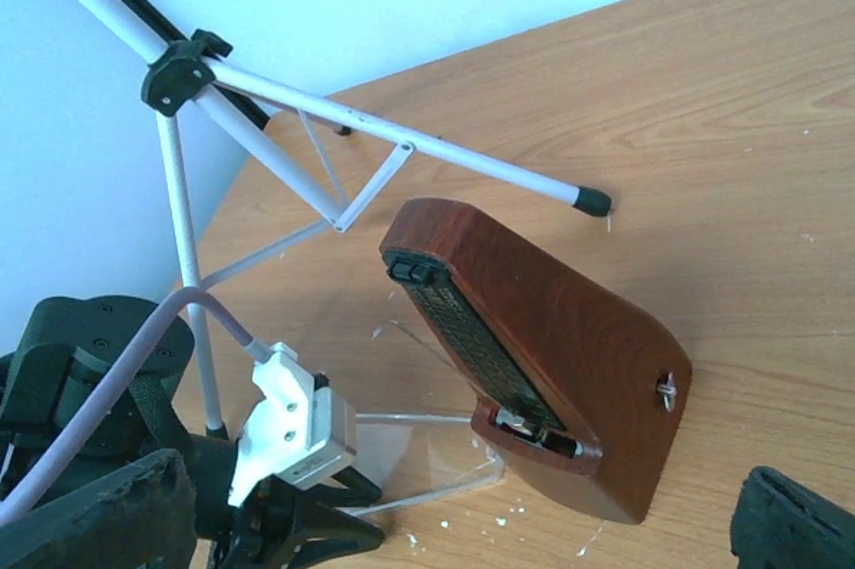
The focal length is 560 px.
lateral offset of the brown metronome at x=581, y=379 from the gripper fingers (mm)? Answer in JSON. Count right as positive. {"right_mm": 51}
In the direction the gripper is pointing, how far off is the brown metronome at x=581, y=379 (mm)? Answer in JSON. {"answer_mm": 134}
